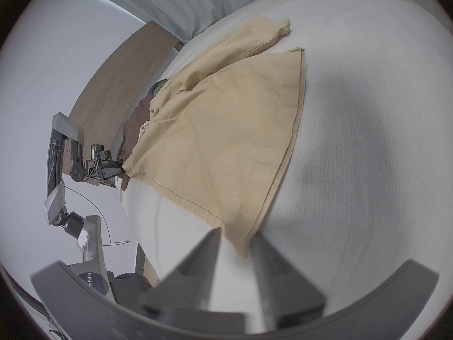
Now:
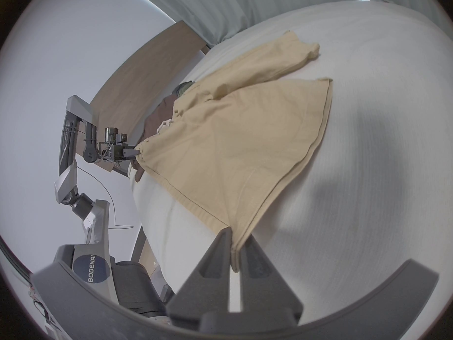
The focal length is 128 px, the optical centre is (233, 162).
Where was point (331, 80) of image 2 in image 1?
[303, 50]
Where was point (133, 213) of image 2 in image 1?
[128, 224]
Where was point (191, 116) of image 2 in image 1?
[166, 111]
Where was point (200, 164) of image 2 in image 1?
[179, 156]
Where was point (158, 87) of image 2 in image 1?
[134, 91]
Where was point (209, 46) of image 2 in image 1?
[182, 43]
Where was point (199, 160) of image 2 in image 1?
[177, 152]
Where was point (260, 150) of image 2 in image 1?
[237, 128]
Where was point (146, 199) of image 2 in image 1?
[134, 205]
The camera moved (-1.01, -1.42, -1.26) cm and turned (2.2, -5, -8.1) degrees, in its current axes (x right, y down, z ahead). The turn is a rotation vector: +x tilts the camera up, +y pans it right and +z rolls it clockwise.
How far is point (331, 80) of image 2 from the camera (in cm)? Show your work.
Match in image 1: (303, 50)
Lens distortion: too large to triangulate
Depth ≈ 12.8 cm
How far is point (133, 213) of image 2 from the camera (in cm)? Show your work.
Match in image 1: (128, 224)
Lens distortion: too large to triangulate
Depth ≈ 89.6 cm
